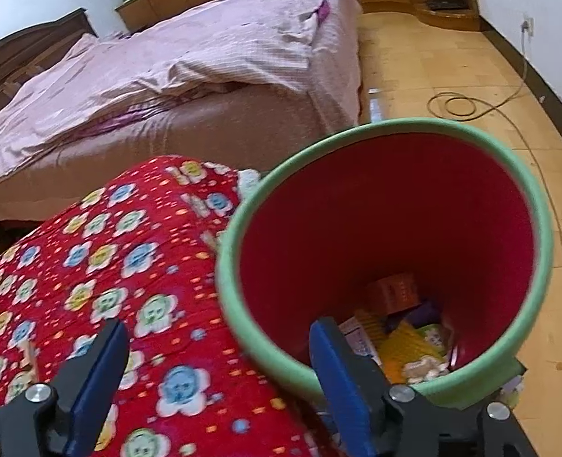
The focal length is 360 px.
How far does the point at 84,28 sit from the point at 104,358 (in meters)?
3.42

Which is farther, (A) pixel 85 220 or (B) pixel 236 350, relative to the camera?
(A) pixel 85 220

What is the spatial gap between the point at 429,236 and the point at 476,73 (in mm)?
1558

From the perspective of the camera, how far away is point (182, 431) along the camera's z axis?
185 millimetres

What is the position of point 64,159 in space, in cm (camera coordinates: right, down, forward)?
(-73.2, -24.4, 103.8)

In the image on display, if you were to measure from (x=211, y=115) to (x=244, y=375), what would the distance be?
0.73m

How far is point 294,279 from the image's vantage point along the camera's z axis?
34.7 cm

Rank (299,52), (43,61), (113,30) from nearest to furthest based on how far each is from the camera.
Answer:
(299,52)
(43,61)
(113,30)

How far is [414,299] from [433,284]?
29 mm

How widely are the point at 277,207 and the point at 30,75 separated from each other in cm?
266.3

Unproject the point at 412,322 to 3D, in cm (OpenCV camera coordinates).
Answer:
(16.3, 11.1, 40.1)

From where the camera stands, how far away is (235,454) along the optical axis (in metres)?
0.17

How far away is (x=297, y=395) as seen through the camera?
19.1cm

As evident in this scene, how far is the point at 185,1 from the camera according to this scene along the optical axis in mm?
2733

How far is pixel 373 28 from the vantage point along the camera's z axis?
86.43 inches

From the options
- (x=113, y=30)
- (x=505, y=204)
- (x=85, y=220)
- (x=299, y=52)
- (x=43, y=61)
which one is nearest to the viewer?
(x=505, y=204)

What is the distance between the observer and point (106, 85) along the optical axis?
123.3cm

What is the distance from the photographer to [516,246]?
0.754 feet

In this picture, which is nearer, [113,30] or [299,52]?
[299,52]

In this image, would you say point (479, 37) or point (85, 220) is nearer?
point (85, 220)

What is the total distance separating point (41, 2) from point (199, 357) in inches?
130.19

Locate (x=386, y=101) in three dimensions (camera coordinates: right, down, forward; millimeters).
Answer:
(486, -555, 1468)

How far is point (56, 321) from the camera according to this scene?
0.935 ft
